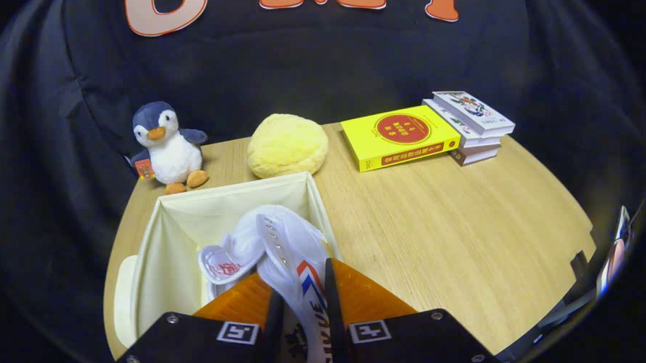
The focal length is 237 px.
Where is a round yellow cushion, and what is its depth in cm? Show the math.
Position in the image: (287, 144)
Edges: (248, 148), (328, 140)
Apparent span = √((328 − 248)² + (148 − 140)²) = 80 px
Actual span ≈ 15.7 cm
Distance = focal length × actual span / apparent span = 237 × 15.7 / 80 = 46.5 cm
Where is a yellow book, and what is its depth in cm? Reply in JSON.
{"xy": [398, 137], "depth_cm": 51.3}
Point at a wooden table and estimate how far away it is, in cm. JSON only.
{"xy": [447, 238], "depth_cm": 34.3}
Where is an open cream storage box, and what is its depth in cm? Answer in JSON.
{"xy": [162, 238], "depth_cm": 24.3}
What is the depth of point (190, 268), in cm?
27.7
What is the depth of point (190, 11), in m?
0.447
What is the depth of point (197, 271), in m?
0.293
